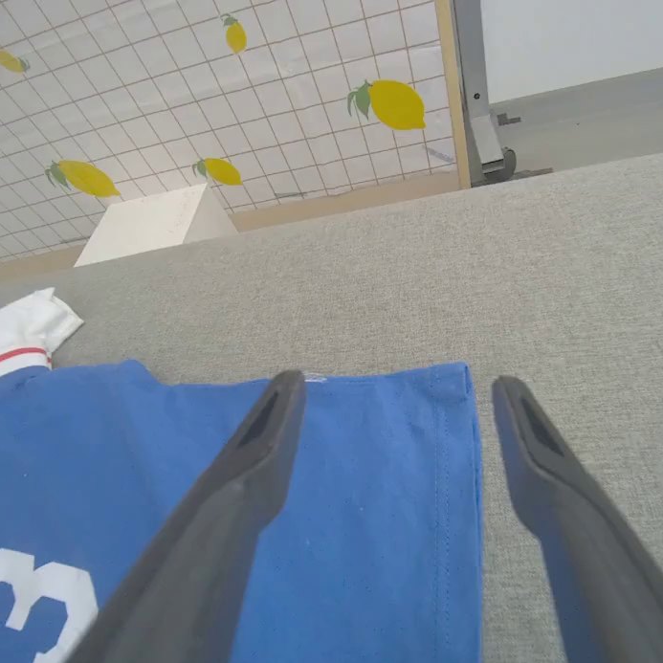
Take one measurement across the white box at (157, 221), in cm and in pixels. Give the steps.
Physical span ≈ 25.2 cm
Edge pixels: (91, 235), (222, 208)
Apparent span = √((222 − 91)² + (235 − 208)²) = 134 px
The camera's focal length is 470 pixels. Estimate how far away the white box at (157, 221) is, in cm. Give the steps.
Distance from the camera = focal length × physical span / apparent span = 470 × 25.2 / 134 = 88.4 cm
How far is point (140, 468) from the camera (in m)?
0.242
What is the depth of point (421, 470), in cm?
20.7
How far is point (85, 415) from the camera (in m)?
0.271
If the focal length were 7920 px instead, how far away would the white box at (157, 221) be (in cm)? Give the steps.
Distance from the camera = focal length × physical span / apparent span = 7920 × 25.2 / 134 = 1489.4 cm
